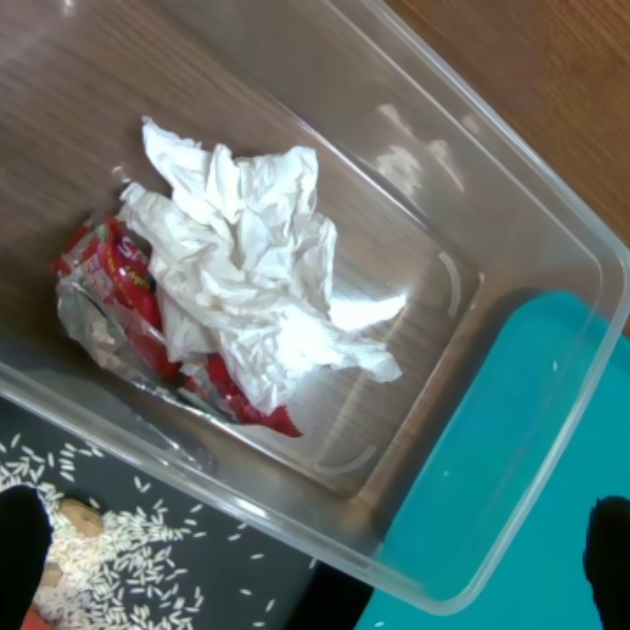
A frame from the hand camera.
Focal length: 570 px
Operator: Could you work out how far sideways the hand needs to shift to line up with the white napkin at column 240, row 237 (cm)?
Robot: 3.6 centimetres to the left
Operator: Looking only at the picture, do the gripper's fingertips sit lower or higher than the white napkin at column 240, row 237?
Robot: lower
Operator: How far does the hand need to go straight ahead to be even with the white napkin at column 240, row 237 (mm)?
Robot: around 186 millimetres
